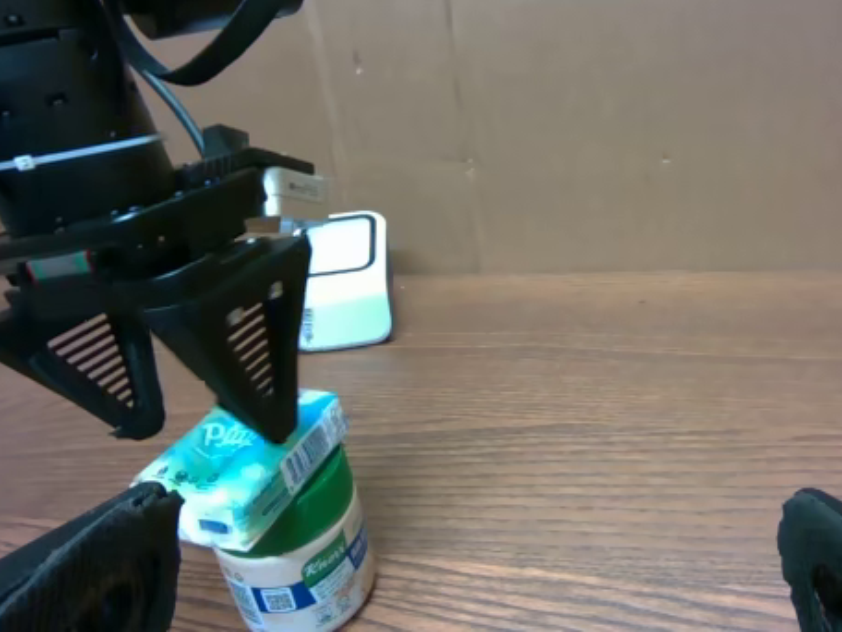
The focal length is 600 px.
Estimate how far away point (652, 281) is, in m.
0.60
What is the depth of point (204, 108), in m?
0.65
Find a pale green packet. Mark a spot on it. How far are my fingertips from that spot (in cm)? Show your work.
Where the fingertips would meet: pixel (493, 517), depth ≈ 9.5 cm
Pale green packet: pixel (235, 474), depth ≈ 22.2 cm
Ahead = object depth − fingertip depth = 22.2 − 9.5 = 12.7 cm
Right of the fingertips ≈ -9.6 cm
Down from the fingertips ≈ 3.1 cm
Total distance = √(ahead² + right² + down²) = √(12.7² + (-9.6)² + 3.1²) = 16.2 cm
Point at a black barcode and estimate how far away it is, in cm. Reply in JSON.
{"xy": [244, 597], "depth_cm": 25.5}
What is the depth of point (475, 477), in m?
0.37
